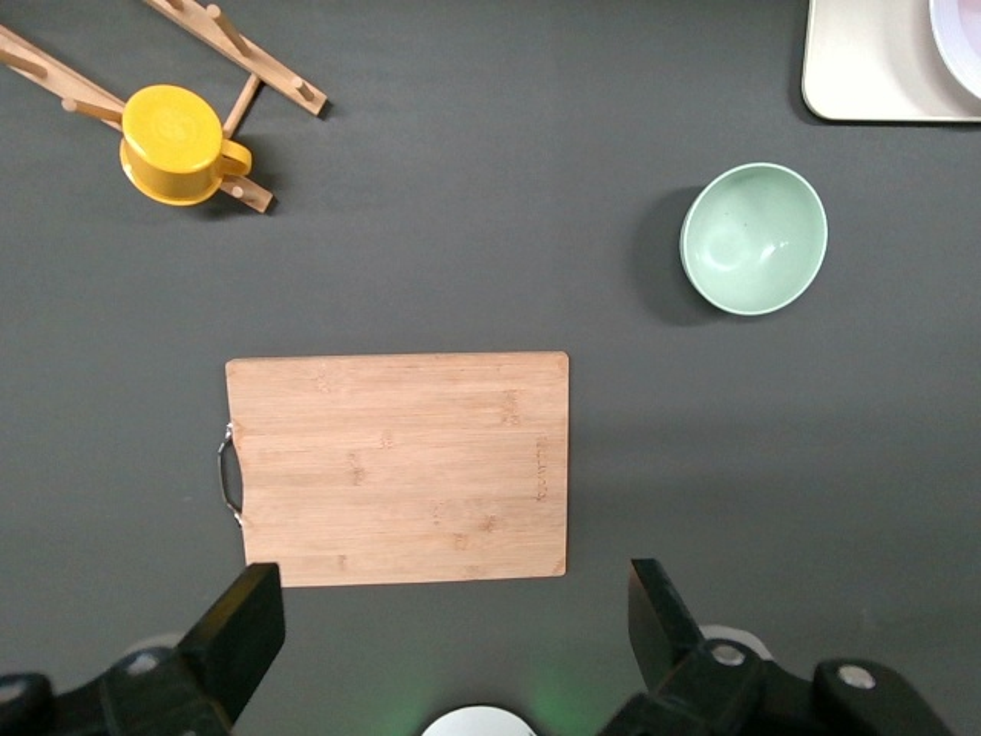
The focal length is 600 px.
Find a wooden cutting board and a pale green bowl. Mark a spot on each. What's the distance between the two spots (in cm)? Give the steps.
Wooden cutting board: pixel (400, 468), depth ≈ 59.7 cm
Pale green bowl: pixel (751, 239), depth ≈ 57.5 cm
Difference in the image plane ≈ 41.1 cm
Depth difference = 59.7 - 57.5 = 2.2 cm
Straight-line distance = √(difference in the image plane² + depth difference²) = √(41.1² + 2.2²) = 41.2 cm
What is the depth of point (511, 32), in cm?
53.6
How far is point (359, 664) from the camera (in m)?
0.648
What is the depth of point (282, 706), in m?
0.654
